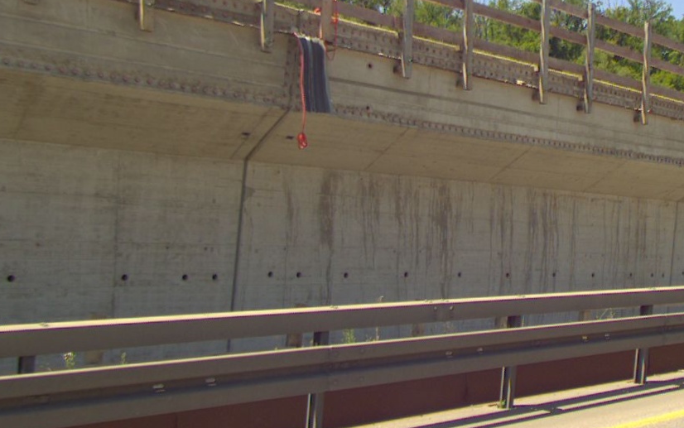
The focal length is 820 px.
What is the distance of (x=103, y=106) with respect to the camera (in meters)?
9.12

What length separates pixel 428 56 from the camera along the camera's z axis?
11.2 metres

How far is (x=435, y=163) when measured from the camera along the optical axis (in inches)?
482

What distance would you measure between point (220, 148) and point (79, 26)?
235cm

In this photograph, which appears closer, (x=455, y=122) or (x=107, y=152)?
(x=107, y=152)

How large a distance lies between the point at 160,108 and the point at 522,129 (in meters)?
5.52

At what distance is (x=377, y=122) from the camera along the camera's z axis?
10.7 metres

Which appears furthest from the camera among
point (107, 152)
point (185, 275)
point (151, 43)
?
point (185, 275)

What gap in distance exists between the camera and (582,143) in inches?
515

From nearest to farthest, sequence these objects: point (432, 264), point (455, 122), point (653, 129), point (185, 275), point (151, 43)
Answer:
point (151, 43)
point (185, 275)
point (455, 122)
point (432, 264)
point (653, 129)

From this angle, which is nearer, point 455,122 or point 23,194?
point 23,194

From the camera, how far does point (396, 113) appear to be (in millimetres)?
10856

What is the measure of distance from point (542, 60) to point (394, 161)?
9.08 ft

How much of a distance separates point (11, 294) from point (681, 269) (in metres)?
12.9

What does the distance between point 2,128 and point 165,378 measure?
130 inches

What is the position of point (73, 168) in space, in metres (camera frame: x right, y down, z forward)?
(-2.97, -0.49, 9.64)

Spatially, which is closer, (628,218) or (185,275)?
(185,275)

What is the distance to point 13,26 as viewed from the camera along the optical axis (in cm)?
827

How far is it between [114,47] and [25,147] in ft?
5.06

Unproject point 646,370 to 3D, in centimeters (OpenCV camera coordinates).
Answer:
(358, 177, 929)

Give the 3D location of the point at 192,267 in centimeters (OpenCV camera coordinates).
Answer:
(-182, 65, 1045)

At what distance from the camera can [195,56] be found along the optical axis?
9.27 m

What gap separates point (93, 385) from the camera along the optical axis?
9760mm
